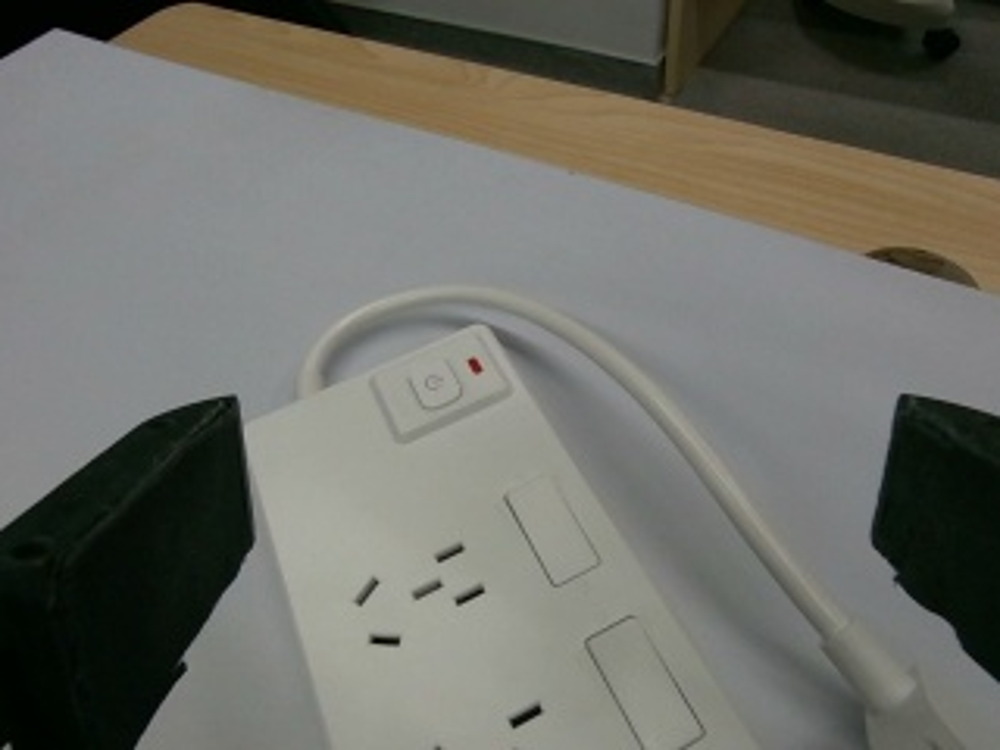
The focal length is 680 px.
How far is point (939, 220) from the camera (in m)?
0.30
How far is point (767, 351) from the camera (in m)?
0.24
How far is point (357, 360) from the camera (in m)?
0.25
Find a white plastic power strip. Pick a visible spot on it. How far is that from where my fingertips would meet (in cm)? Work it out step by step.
Where the fingertips would meet: pixel (555, 414), depth ≈ 11.2 cm
White plastic power strip: pixel (495, 639), depth ≈ 16.3 cm
Ahead = object depth - fingertip depth = 16.3 - 11.2 = 5.1 cm
Right of the fingertips ≈ -1.0 cm
Down from the fingertips ≈ 5.7 cm
Straight-line distance = √(ahead² + right² + down²) = √(5.1² + (-1.0)² + 5.7²) = 7.7 cm
